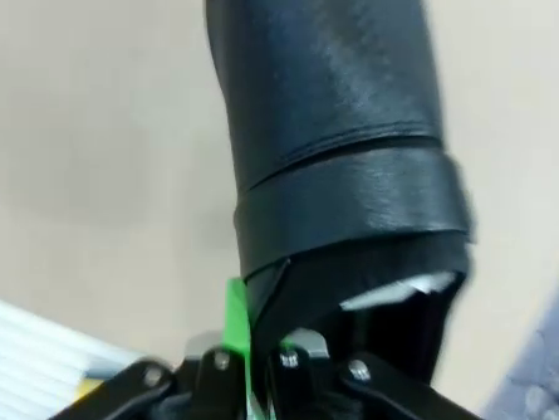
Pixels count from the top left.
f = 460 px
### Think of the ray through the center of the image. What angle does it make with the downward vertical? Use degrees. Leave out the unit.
18

